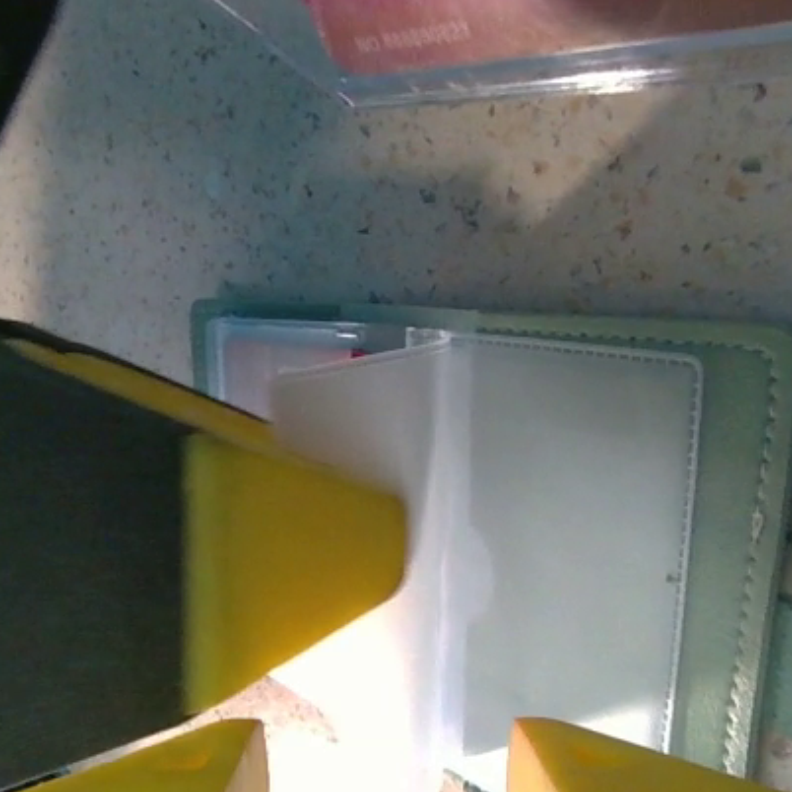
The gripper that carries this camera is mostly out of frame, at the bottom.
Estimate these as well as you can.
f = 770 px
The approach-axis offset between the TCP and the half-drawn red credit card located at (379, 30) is 99 millimetres.
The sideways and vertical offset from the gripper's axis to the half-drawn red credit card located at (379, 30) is 1 millimetre to the left and 83 millimetres up.
